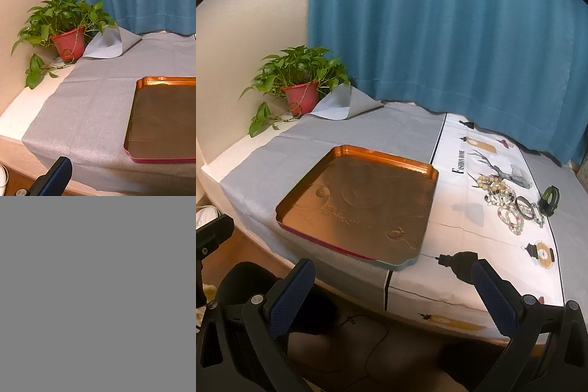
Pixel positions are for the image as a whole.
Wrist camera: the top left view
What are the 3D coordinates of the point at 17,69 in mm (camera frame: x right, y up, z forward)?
(-333, 116, 601)

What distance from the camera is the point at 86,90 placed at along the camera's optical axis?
48.5 cm

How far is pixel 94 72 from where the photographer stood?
564 mm

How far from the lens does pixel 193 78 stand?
380mm

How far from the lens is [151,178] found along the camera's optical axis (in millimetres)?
269

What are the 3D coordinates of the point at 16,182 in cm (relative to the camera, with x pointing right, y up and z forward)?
(-58.3, -52.4, 88.1)

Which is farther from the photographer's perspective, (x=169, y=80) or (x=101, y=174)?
(x=169, y=80)

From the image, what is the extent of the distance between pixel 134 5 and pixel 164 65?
37.1 cm

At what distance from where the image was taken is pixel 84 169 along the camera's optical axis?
1.101ft

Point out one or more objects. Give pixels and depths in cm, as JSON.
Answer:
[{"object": "red pot", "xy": [68, 43], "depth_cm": 62.6}]

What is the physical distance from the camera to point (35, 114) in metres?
0.469

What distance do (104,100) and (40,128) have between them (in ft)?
0.612

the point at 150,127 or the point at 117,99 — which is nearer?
the point at 150,127

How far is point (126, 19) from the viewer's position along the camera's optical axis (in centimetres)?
72.3

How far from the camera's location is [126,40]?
626 millimetres

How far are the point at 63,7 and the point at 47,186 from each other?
2.147ft

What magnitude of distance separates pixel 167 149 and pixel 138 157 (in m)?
0.058

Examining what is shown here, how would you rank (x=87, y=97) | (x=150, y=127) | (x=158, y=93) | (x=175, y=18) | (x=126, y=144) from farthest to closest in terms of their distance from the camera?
(x=175, y=18), (x=87, y=97), (x=158, y=93), (x=150, y=127), (x=126, y=144)
